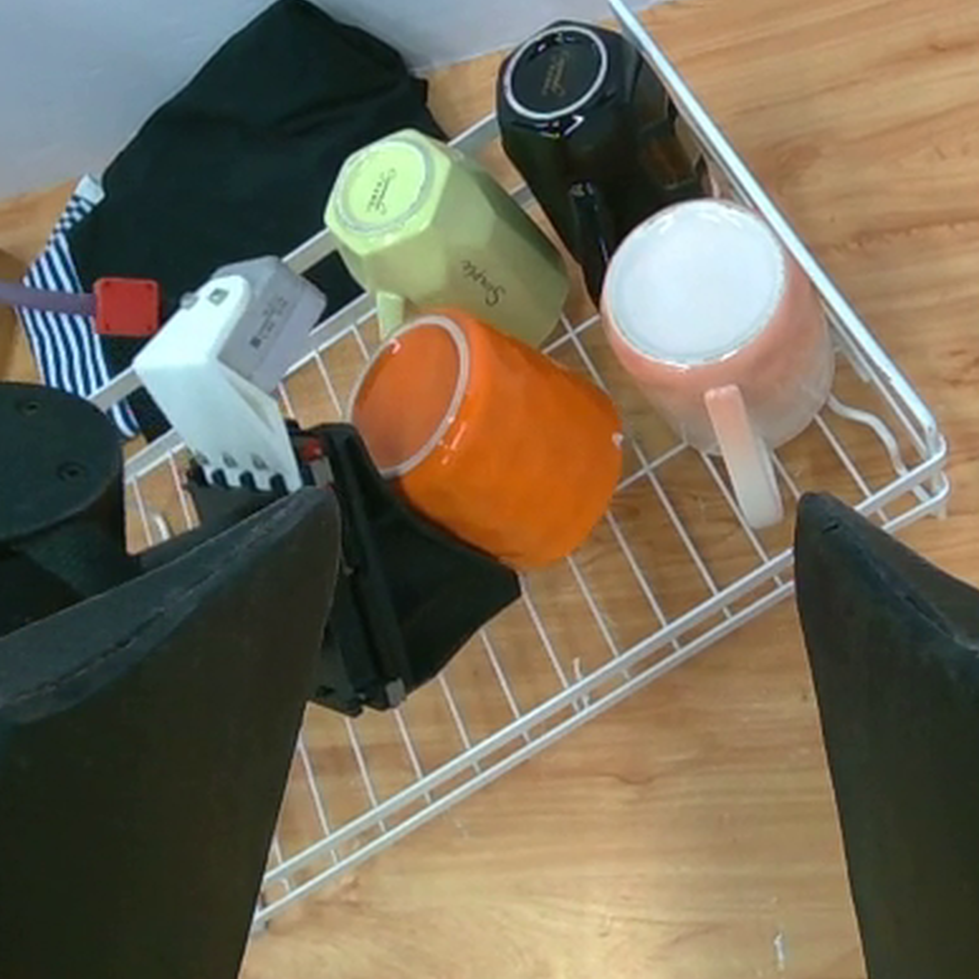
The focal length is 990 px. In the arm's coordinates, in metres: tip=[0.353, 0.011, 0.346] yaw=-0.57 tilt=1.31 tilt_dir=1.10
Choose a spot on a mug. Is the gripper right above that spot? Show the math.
Mug: at (709, 312)
Spot straight below the gripper: (832, 725)
Gap right in the image: about -0.017 m
Gap up in the image: about 0.138 m
Image right, in the arm's axes = (cos(yaw), sin(yaw)) = (cos(-0.57), sin(-0.57)) = (0.842, -0.540)
Image up, in the arm's axes = (-sin(yaw), cos(yaw)) = (0.540, 0.842)
Move = gap right * image right + gap up * image up = -0.017 * (0.842, -0.540) + 0.138 * (0.540, 0.842) = (0.060, 0.125) m
Goal = tip + move = (0.353, 0.011) + (0.060, 0.125) = (0.413, 0.136) m
Distance to move = sqrt(0.060^2 + 0.125^2) = 0.139 m
Lined up (within 0.02 m)? 0.139 >= 0.02, so no
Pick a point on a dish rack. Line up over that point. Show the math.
Dish rack: at (671, 572)
Spot straight below the gripper: (832, 725)
Gap right in the image: about -0.071 m
Gap up in the image: about 0.074 m
Image right, in the arm's axes = (cos(yaw), sin(yaw)) = (cos(-0.57), sin(-0.57)) = (0.842, -0.540)
Image up, in the arm's axes = (-sin(yaw), cos(yaw)) = (0.540, 0.842)
Move = gap right * image right + gap up * image up = -0.071 * (0.842, -0.540) + 0.074 * (0.540, 0.842) = (-0.020, 0.101) m
Goal = tip + move = (0.353, 0.011) + (-0.020, 0.101) = (0.333, 0.112) m
Distance to move = sqrt((-0.020)^2 + 0.101^2) = 0.103 m
Already lined up (within 0.02 m)? 0.103 >= 0.02, so no
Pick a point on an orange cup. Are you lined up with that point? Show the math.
Orange cup: at (502, 446)
Spot straight below the gripper: (832, 725)
Gap right in the image: about -0.093 m
Gap up in the image: about 0.086 m
Image right, in the arm's axes = (cos(yaw), sin(yaw)) = (cos(-0.57), sin(-0.57)) = (0.842, -0.540)
Image up, in the arm's axes = (-sin(yaw), cos(yaw)) = (0.540, 0.842)
Move = gap right * image right + gap up * image up = -0.093 * (0.842, -0.540) + 0.086 * (0.540, 0.842) = (-0.032, 0.123) m
Goal = tip + move = (0.353, 0.011) + (-0.032, 0.123) = (0.321, 0.134) m
Distance to move = sqrt((-0.032)^2 + 0.123^2) = 0.127 m
Lined up (within 0.02 m)? 0.127 >= 0.02, so no
